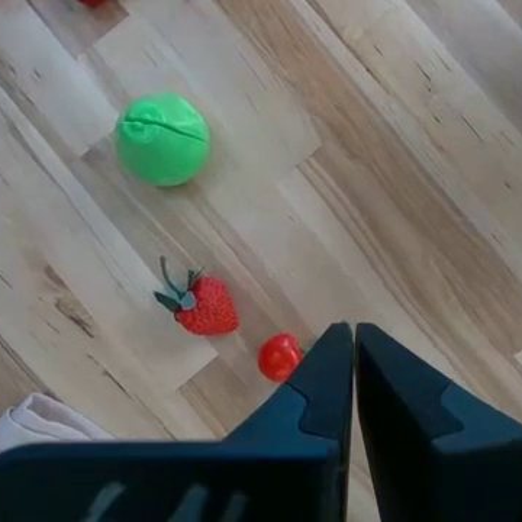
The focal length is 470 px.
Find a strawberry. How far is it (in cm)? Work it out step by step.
Pixel: (197, 303)
Opposite edges: (187, 328), (205, 276)
Span in the image = √((205 - 187)² + (328 - 276)²) = 55 px
Actual span ≈ 3.0 cm
Distance from the camera = focal length · actual span / span in the image = 470 · 3.0 / 55 = 25.6 cm
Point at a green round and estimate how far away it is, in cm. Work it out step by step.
Pixel: (163, 131)
Opposite edges: (129, 106), (196, 173)
Span in the image = √((196 - 129)² + (173 - 106)²) = 95 px
Actual span ≈ 4.7 cm
Distance from the camera = focal length · actual span / span in the image = 470 · 4.7 / 95 = 23.3 cm
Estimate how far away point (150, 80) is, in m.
0.282
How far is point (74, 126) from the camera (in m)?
0.280
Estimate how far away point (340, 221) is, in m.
0.279
